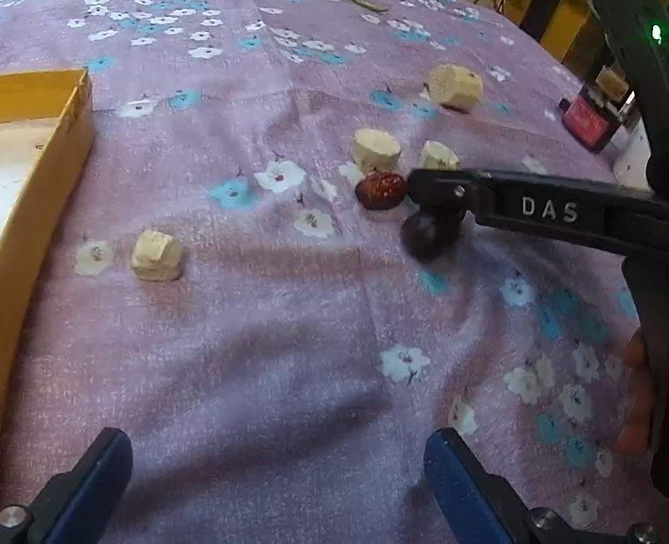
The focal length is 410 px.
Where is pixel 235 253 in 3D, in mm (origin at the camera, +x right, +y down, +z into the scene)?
(-42, -8, 172)

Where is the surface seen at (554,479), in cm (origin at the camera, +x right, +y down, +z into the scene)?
(10.6, 9.0, 15.0)

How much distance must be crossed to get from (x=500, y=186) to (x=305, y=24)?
0.298m

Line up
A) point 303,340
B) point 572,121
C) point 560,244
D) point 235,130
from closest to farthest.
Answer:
point 303,340, point 235,130, point 560,244, point 572,121

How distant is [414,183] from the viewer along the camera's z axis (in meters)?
0.198

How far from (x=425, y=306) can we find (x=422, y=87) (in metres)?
0.213

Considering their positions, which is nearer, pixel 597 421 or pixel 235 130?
pixel 597 421

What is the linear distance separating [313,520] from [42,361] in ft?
0.388

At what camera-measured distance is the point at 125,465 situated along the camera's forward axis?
93mm

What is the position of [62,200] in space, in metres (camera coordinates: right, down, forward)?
(-0.124, -0.037, 0.157)

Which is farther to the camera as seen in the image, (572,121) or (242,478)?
(572,121)

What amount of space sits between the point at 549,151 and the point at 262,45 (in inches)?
10.28

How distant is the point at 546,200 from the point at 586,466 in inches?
5.18

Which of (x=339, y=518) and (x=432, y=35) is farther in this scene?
(x=432, y=35)

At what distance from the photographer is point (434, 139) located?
0.264 metres

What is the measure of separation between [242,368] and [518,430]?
0.401 feet

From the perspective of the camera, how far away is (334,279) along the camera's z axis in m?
0.178

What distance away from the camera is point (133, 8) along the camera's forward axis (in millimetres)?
315

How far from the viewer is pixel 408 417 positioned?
5.88 inches

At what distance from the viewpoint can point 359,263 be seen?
0.185 m

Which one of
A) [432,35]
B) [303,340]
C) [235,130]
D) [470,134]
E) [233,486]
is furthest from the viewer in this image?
[432,35]

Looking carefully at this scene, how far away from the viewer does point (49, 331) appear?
0.132m

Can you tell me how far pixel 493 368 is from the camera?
17.2cm
